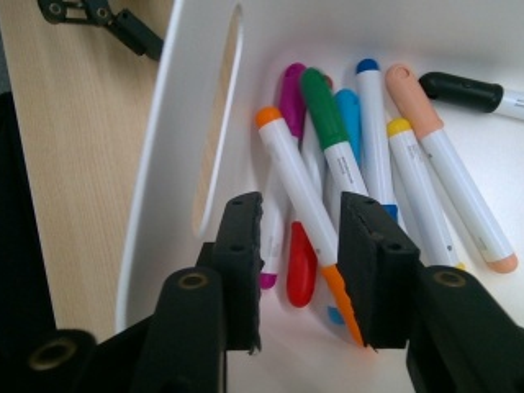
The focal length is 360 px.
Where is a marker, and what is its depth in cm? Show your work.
Location: (410, 99)
Endpoints: (392, 66), (509, 271)
Span in the image = √((509 − 392)² + (271 − 66)²) = 236 px
Actual span ≈ 13.4 cm
Distance = focal length × actual span / span in the image = 360 × 13.4 / 236 = 20.4 cm
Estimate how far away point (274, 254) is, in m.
0.202
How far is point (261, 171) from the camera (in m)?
0.211
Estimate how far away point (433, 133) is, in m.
0.203
